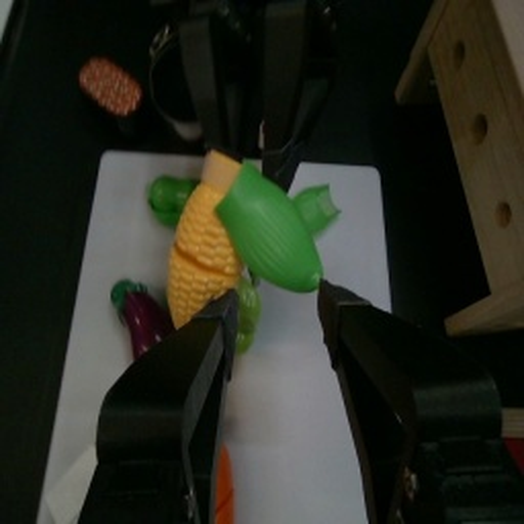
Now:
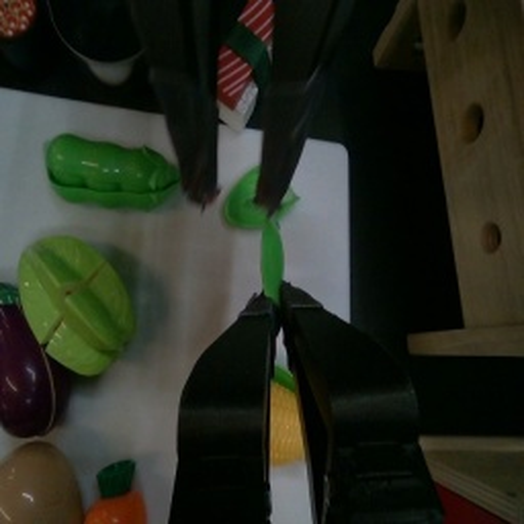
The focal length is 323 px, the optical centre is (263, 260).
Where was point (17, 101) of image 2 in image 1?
[125, 158]
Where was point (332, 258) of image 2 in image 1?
[372, 258]
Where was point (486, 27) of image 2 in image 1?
[480, 57]
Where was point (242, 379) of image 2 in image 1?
on the gripper
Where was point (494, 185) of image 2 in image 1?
[500, 172]
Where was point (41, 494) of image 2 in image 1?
hidden
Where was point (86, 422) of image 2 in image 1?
hidden
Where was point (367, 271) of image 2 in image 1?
[403, 266]
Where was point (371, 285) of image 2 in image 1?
[408, 278]
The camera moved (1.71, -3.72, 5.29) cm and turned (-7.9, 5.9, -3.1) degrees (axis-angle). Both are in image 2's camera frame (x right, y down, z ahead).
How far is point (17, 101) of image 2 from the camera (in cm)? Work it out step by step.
Match in image 1: (125, 158)
Lens distortion: small, but non-square pixels can throw off triangulation
Depth ~ 22.6 cm
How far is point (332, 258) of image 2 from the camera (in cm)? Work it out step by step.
Match in image 1: (372, 258)
Lens distortion: small
Without the rotation = (372, 258) rotated by (7.9, -5.9, 3.1) degrees = (338, 219)
Disparity in y = 219 - 258 = -39 px
Pixels from centre = 219 - 260 = -41 px
Depth = (focal length * move down - pixels from centre * move ahead) / disparity = (323 * (-3.72) - (-41) * 5.29) / (-39) = (-1201.56 - (-216.89)) / (-39) = -984.67 / (-39) = 25.2 cm
